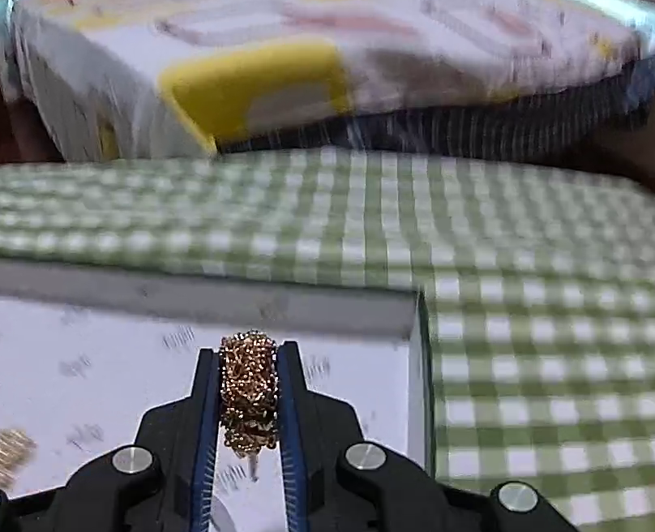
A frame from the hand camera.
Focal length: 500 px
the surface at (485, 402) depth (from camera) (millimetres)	237
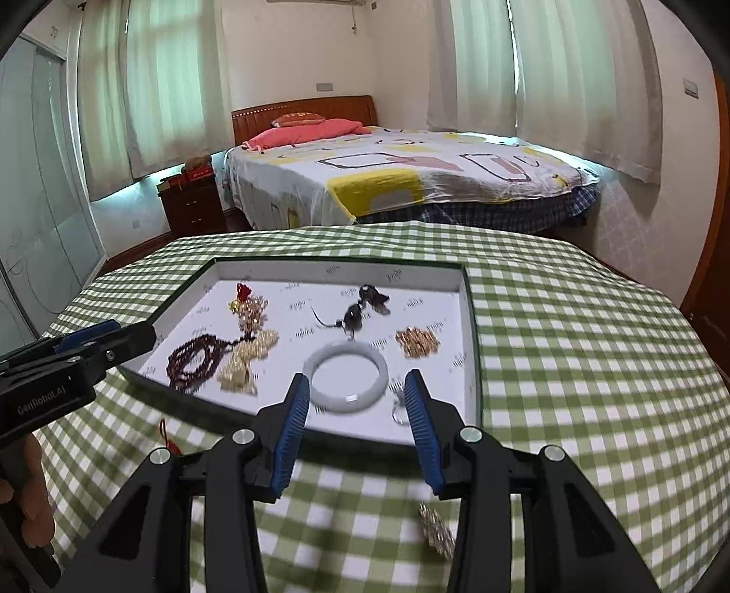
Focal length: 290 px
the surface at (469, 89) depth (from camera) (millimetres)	1437
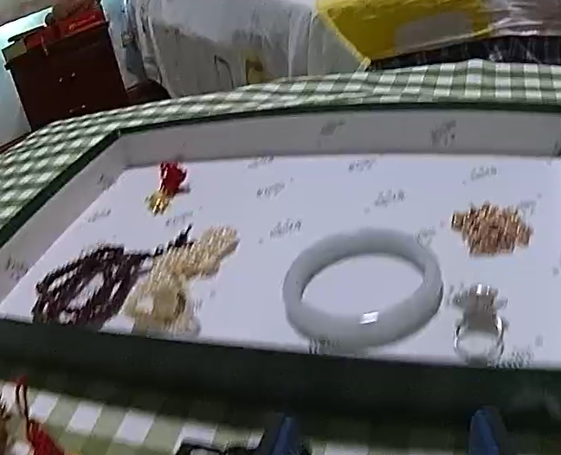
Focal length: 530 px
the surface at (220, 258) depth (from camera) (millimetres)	278
